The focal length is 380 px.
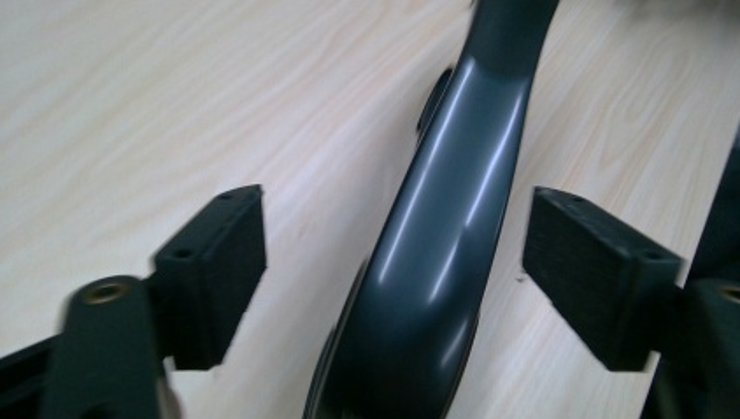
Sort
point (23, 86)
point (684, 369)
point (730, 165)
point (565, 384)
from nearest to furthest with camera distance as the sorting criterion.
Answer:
point (684, 369) < point (565, 384) < point (23, 86) < point (730, 165)

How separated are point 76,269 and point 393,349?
16.1 cm

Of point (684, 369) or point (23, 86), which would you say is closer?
point (684, 369)

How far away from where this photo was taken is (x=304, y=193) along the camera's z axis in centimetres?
21.4

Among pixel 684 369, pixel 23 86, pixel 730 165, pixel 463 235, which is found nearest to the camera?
pixel 684 369

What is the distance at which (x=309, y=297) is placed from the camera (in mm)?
187

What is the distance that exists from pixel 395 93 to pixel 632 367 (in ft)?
0.700

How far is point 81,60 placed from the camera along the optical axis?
0.247m

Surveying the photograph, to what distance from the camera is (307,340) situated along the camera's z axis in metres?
0.177

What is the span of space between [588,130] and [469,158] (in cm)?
15.8

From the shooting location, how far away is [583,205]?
3.63 inches

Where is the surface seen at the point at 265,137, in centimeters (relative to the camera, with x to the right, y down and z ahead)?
(-6.3, -4.3, 23.0)

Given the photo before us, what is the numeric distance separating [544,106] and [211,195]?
223mm

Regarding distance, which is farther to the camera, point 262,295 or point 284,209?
point 284,209

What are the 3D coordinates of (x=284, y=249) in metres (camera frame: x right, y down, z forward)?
(-0.044, 0.021, 0.197)

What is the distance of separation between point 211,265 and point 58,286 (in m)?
0.161

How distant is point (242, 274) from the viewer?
0.089 metres

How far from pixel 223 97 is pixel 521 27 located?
0.586ft

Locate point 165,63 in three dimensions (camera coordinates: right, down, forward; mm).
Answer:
(-136, -97, 252)

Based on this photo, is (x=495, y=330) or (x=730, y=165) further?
(x=730, y=165)

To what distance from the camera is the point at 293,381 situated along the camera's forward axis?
168 mm

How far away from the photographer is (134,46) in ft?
0.845

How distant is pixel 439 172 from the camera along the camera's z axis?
140 mm
